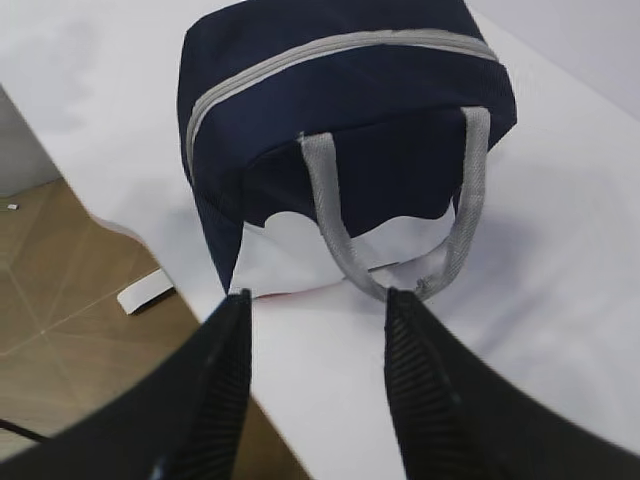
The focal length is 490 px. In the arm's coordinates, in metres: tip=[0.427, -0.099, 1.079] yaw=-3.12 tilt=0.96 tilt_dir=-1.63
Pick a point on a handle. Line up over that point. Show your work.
Handle: pixel (468, 190)
Spot straight below the gripper: (271, 450)
Offset right in the picture ≈ 0.116 m
Offset up in the picture ≈ 0.135 m
Picture right, in the arm's axes = (cos(yaw), sin(yaw)) = (cos(-3.12), sin(-3.12)) = (-1.000, -0.022)
Picture up, in the arm's axes = (-sin(yaw), cos(yaw)) = (0.022, -1.000)
Move = offset right × picture right + offset up × picture up = 0.116 × (-1.000, -0.022) + 0.135 × (0.022, -1.000) = (-0.113, -0.138) m
Target = tip + move = (0.427, -0.099) + (-0.113, -0.138) = (0.314, -0.237) m
Distance to move = √((-0.113)² + (-0.138)²) = 0.178 m
Lined up to begin with (within 0.02 m)? 0.178 ≥ 0.02, so no
